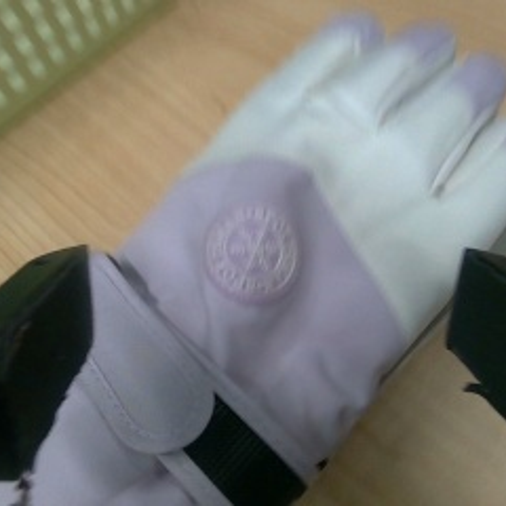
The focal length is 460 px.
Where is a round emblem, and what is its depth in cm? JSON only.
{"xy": [251, 237], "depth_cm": 13.3}
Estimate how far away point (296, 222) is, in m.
0.138
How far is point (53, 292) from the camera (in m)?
0.078
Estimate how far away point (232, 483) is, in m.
0.115
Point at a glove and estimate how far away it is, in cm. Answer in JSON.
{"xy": [270, 292], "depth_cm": 13.0}
